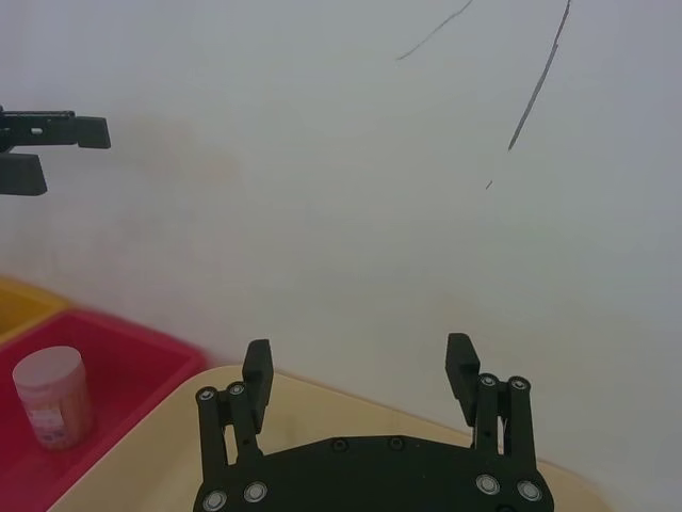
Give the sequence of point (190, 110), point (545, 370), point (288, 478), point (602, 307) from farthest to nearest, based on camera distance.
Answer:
point (190, 110) → point (545, 370) → point (602, 307) → point (288, 478)

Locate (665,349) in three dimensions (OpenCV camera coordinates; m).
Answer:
(0.198, 0.057, 0.254)

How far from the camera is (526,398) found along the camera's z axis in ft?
0.47

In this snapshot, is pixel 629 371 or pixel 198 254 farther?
pixel 198 254

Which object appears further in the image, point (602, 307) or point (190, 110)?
point (190, 110)

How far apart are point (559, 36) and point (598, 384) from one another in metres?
0.22

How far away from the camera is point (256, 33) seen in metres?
0.28

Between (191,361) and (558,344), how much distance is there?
31.4cm

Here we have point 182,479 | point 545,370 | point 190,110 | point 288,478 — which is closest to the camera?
point 288,478

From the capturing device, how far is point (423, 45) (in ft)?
0.81

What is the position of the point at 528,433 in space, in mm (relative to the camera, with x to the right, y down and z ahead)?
(58, 55, 130)

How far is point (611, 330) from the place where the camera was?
0.871 ft

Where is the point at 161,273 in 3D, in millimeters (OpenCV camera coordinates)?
(-176, 17, 406)

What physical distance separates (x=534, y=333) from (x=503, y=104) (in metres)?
0.15

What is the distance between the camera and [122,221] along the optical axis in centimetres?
39.8

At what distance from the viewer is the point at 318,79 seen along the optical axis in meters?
0.28

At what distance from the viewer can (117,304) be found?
0.45m

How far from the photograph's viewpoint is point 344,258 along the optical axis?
1.057ft

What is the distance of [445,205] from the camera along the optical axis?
0.28m

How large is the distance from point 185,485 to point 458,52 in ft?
1.28

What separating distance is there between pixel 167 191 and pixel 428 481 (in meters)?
0.33

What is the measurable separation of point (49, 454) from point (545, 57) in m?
0.48
